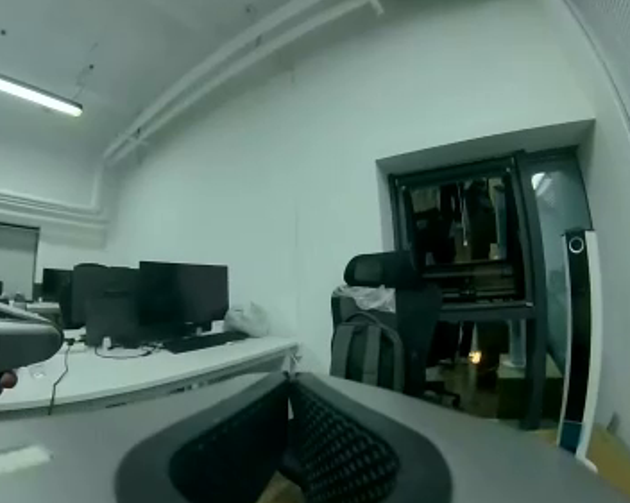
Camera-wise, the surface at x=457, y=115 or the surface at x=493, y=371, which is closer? the surface at x=457, y=115
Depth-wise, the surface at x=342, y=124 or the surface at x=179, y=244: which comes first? the surface at x=342, y=124
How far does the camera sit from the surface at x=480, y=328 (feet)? 7.0 ft
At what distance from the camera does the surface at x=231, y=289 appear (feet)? 6.7 ft
